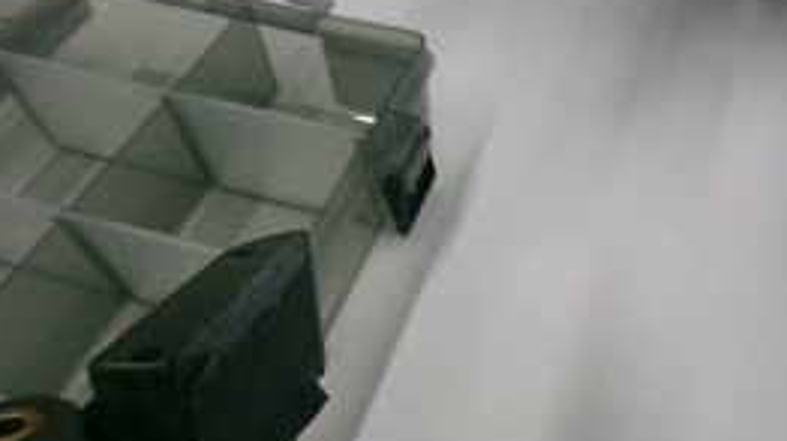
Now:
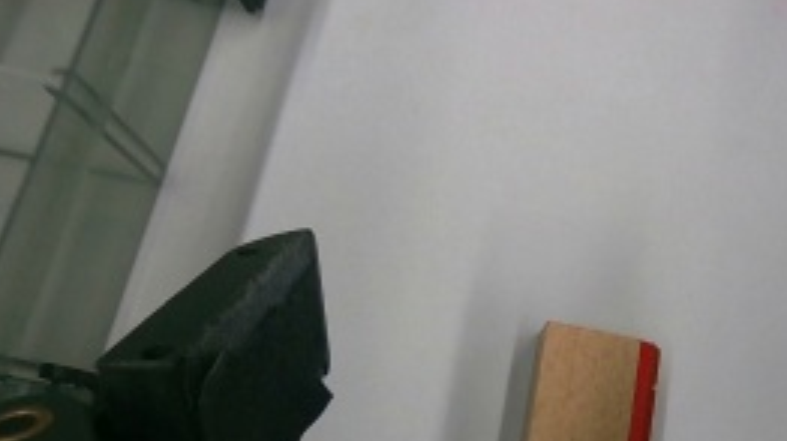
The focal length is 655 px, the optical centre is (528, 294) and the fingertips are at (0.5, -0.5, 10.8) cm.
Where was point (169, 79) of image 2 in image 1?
[339, 276]
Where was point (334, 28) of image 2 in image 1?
[460, 248]
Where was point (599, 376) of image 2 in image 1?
out of view
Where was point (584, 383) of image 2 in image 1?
out of view
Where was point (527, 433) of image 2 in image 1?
out of view
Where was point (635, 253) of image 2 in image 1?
[693, 418]
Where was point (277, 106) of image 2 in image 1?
[412, 300]
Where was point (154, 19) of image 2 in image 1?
[341, 234]
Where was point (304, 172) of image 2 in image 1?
[428, 350]
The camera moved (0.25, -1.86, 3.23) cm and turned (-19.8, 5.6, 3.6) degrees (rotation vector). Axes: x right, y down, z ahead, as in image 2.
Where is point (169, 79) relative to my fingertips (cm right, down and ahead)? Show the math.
In image 1: (339, 276)
Lens distortion: small
Without the rotation = (339, 276) rotated by (19.8, -5.6, -3.6) degrees = (242, 49)
Disparity in x = 242 − 169 = 73 px
Pixels from centre = 242 − 528 = -286 px
Depth = (focal length × move right − pixels from centre × move ahead) / disparity = (655 × 0.25 − (-286) × 3.23) / 73 = (163.75 − (-923.78)) / 73 = 1087.53 / 73 = 14.9 cm
Right of the camera = (x − centre x) × depth / focal length = (169 − 528) × 14.9 / 655 = -8.2 cm
Down from the camera = (y − centre y) × depth / focal length = (79 − 294) × 14.9 / 655 = -4.9 cm
Offset = (right, down, depth) − fingertips = (-8.2, -4.9, 14.9) − (0.5, -0.5, 10.8) = (-8.7, -4.4, 4.1) cm
Between the fingers? no
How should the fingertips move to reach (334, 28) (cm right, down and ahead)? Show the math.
In image 1: (460, 248)
Lens distortion: small
Without the rotation = (460, 248) rotated by (19.8, -5.6, -3.6) degrees = (374, 9)
Disparity in x = 374 − 334 = 40 px
Pixels from centre = 374 − 528 = -154 px
Depth = (focal length × move right − pixels from centre × move ahead) / disparity = (655 × 0.25 − (-154) × 3.23) / 40 = (163.75 − (-497.42)) / 40 = 661.17 / 40 = 16.5 cm
Right of the camera = (x − centre x) × depth / focal length = (334 − 528) × 16.5 / 655 = -4.9 cm
Down from the camera = (y − centre y) × depth / focal length = (28 − 294) × 16.5 / 655 = -6.7 cm
Offset = (right, down, depth) − fingertips = (-4.9, -6.7, 16.5) − (0.5, -0.5, 10.8) = (-5.4, -6.2, 5.7) cm
Between the fingers? no
